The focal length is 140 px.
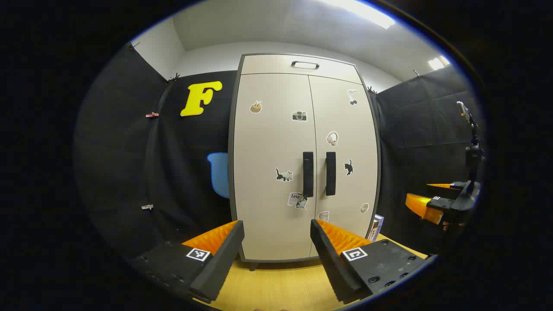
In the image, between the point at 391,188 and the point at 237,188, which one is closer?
the point at 237,188

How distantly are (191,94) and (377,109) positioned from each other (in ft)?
4.780

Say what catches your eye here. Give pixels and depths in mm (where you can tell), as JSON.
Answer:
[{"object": "wooden table", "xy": [276, 285]}, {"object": "tall pale shoe cabinet", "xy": [302, 164], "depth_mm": 409}]

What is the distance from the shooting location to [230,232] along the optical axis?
4.47 inches

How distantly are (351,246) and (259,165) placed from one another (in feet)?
1.155

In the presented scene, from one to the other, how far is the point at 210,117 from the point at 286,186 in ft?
2.286

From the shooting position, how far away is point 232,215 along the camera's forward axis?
394 millimetres

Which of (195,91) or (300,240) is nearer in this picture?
(300,240)

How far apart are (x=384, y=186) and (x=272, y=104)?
0.946 m

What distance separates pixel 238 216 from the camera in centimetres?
39.6

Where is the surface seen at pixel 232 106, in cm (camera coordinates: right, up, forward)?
(-14.1, 19.0, 41.1)

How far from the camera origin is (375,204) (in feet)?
1.320

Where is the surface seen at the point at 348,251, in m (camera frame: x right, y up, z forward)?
(0.052, -0.076, 0.066)

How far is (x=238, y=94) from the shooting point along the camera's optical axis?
416 mm

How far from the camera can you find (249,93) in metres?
0.418

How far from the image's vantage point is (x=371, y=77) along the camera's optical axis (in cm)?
96.5

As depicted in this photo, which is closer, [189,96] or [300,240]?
[300,240]

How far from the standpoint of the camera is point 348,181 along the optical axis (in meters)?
0.410
